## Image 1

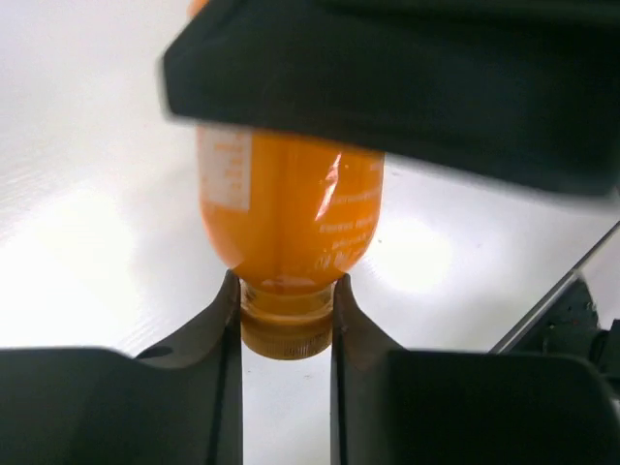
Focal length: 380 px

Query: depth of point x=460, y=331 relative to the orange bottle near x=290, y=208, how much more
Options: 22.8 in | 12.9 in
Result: 12.9 in
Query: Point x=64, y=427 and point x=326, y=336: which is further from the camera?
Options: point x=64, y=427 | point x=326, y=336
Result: point x=326, y=336
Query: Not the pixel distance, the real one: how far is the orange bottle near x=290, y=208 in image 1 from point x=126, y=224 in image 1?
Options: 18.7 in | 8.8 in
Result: 8.8 in
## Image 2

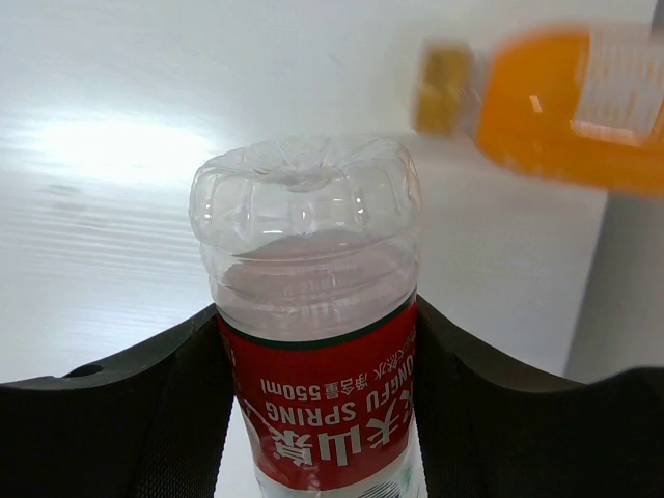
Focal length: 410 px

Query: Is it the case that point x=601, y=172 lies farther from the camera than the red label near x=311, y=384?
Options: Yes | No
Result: Yes
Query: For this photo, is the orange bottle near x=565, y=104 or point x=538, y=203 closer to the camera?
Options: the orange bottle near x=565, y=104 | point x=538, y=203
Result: the orange bottle near x=565, y=104
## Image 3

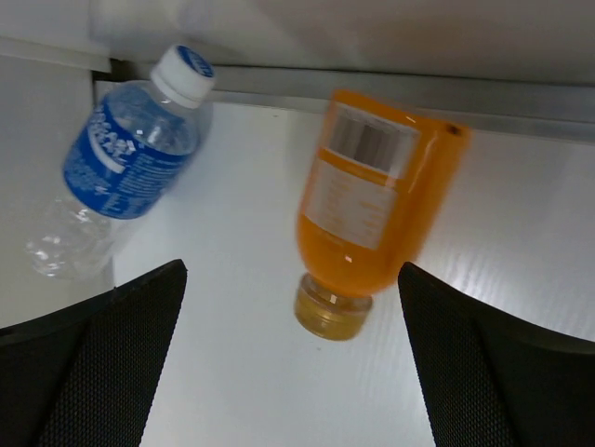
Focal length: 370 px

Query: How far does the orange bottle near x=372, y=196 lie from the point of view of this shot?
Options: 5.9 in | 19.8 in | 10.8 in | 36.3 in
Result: 5.9 in
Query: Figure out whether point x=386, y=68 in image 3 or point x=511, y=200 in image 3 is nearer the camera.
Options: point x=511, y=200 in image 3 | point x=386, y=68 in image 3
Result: point x=511, y=200 in image 3
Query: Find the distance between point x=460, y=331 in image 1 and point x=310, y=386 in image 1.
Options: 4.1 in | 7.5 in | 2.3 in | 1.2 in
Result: 7.5 in
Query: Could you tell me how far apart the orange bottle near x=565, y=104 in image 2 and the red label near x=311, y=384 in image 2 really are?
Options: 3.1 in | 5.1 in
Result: 5.1 in
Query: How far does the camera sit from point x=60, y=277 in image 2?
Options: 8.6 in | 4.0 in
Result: 8.6 in
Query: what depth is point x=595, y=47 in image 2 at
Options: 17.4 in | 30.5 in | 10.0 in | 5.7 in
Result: 5.7 in
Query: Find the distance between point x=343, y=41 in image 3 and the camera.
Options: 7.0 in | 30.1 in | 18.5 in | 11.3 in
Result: 7.0 in
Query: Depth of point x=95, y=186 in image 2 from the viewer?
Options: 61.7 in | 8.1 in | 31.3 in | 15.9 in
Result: 8.1 in
